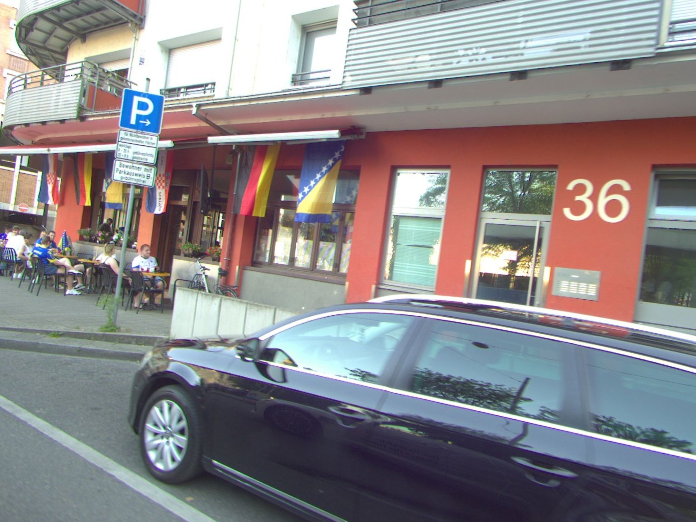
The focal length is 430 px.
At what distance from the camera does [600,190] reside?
580cm

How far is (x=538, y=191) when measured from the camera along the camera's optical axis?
32.6 feet

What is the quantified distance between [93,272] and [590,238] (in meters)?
10.8

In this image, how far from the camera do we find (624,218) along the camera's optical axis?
18.5 ft

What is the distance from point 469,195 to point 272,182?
4100 mm

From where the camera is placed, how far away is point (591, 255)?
5781 millimetres

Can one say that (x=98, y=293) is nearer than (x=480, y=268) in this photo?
No

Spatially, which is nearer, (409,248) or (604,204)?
(604,204)

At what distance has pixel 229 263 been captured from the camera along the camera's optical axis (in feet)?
30.6

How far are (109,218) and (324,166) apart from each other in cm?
1375

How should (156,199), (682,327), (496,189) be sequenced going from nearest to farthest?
(682,327) < (496,189) < (156,199)

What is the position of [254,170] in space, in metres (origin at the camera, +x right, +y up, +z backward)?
(-1.88, 1.76, -8.83)

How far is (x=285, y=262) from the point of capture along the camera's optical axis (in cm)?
953

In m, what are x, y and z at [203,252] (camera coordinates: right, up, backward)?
(-3.45, 0.20, -10.47)

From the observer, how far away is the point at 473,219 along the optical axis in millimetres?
6685

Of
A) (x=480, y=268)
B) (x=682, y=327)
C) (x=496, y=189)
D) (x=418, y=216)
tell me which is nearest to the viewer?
(x=682, y=327)

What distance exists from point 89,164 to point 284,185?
542cm

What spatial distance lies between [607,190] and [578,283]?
4.20 feet

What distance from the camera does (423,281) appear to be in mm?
7304

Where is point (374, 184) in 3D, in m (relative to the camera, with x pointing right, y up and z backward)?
(0.48, 1.32, -7.69)

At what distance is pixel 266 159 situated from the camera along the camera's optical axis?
8720 millimetres

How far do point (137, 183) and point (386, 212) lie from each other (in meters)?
4.00
